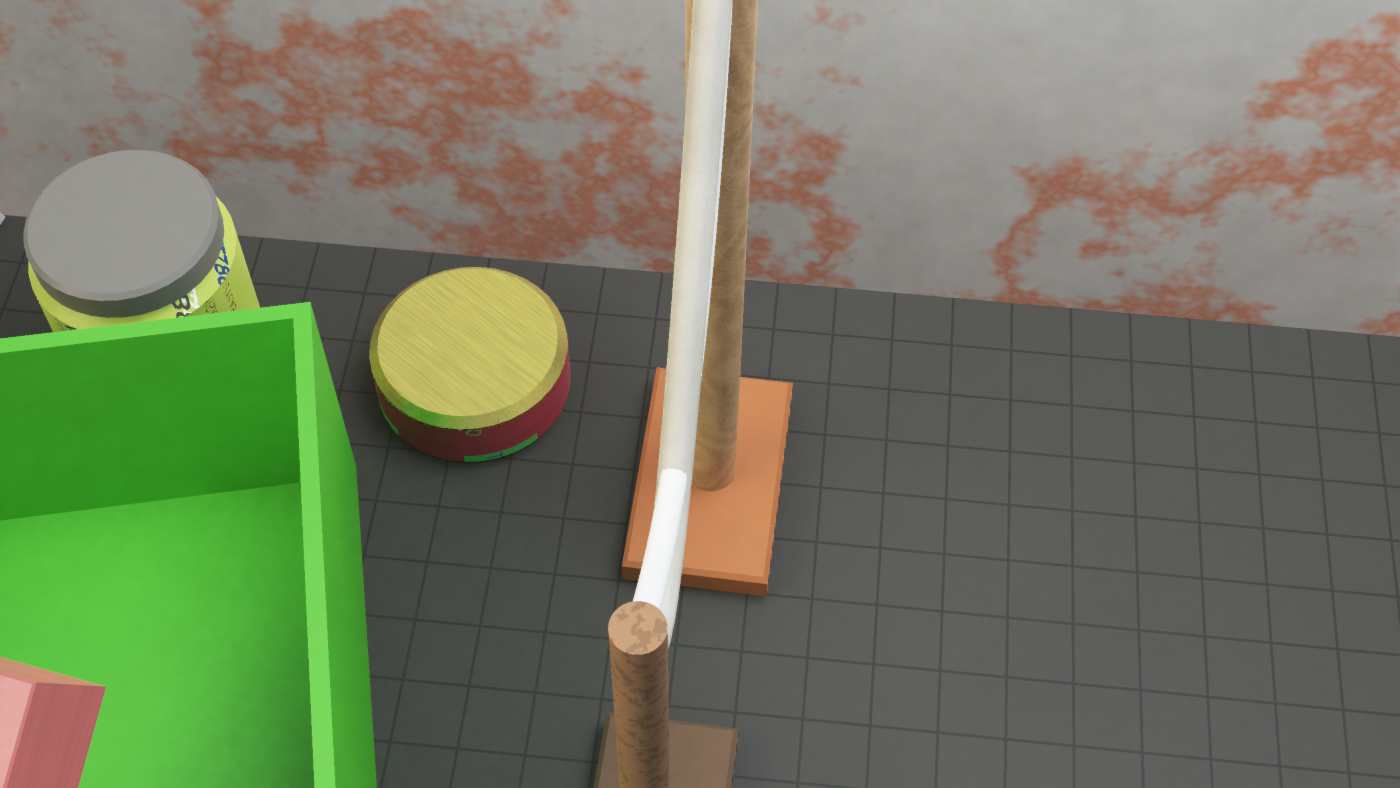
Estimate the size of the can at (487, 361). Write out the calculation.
True size ≈ 8.3 cm
Opposite edges: (375, 384), (567, 345)
Size in the image = √((567 − 375)² + (384 − 345)²) = 196 px
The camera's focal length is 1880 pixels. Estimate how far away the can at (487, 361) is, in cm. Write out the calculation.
Depth = focal length × true size / size in the image = 1880 × 8.3 / 196 = 79.6 cm
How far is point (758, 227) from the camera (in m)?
1.307
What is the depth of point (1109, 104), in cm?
116.9
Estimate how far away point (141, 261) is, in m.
0.720
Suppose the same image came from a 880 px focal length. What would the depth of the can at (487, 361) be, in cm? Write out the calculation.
Depth = focal length × true size / size in the image = 880 × 8.3 / 196 = 37.3 cm
